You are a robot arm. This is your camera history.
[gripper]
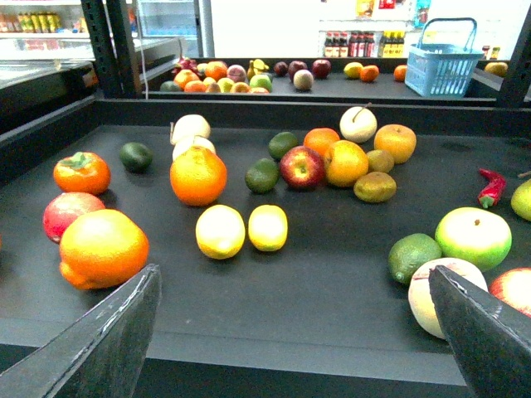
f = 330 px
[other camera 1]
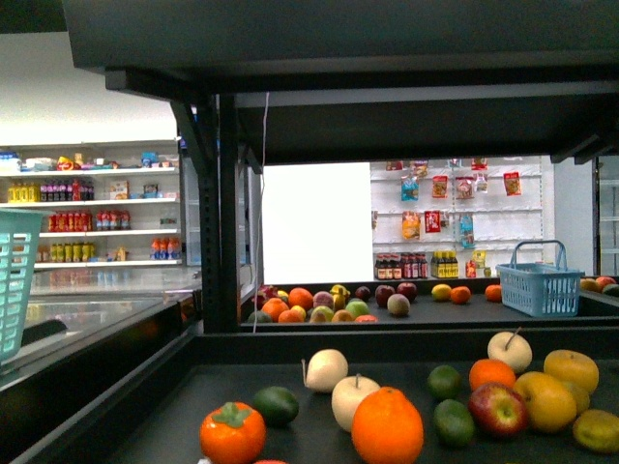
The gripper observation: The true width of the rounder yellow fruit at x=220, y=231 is 70 millimetres.
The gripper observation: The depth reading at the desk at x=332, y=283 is 434 millimetres.
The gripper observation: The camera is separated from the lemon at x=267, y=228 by 472 millimetres.
